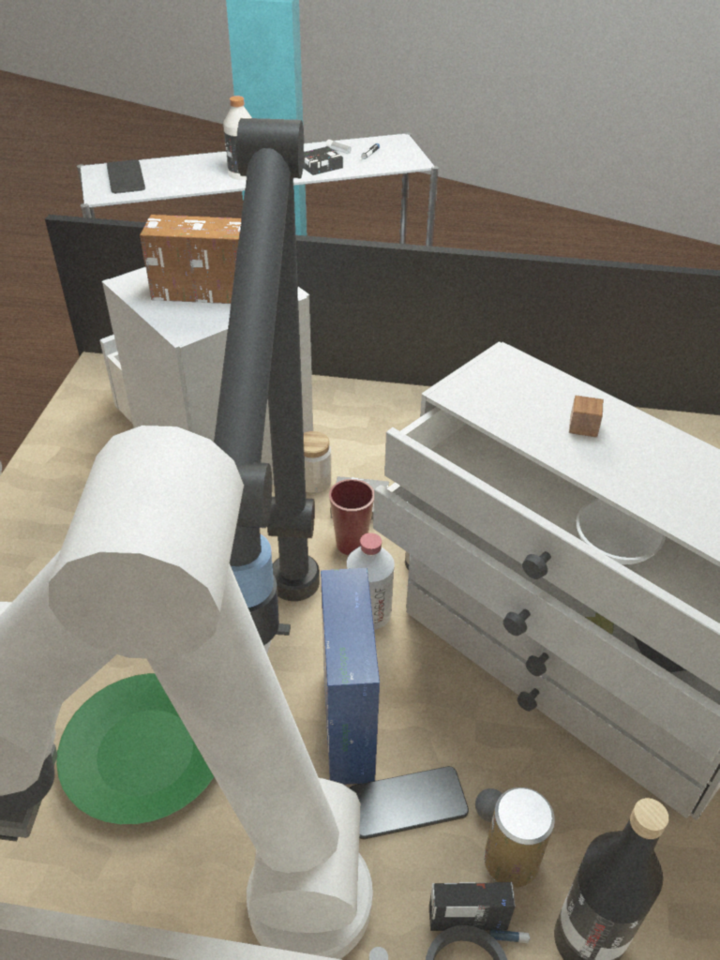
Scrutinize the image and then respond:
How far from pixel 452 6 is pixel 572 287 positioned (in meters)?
2.775

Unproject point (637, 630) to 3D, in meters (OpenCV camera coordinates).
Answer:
(0.280, 0.152, 0.883)

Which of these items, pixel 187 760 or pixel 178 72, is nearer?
pixel 187 760

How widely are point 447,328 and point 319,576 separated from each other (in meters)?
0.574

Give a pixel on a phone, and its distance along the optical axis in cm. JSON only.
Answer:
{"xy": [410, 802], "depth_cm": 109.7}

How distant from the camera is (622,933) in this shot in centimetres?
87.5

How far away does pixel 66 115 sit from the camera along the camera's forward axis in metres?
4.784

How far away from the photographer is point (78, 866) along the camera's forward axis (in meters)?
1.041

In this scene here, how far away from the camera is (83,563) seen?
0.528 m

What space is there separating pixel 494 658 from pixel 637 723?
21.8cm

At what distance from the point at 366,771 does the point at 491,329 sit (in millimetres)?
871

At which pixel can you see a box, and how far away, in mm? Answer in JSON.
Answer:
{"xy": [190, 258], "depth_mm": 1271}

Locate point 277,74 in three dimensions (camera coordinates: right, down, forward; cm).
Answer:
(-25.6, -125.3, 270.0)

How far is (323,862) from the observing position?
871mm

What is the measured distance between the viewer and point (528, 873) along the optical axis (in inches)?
39.43

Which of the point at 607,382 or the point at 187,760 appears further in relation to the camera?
the point at 607,382

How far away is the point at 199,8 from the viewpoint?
14.345 ft

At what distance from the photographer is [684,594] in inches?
36.60

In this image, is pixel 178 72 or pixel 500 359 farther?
pixel 178 72
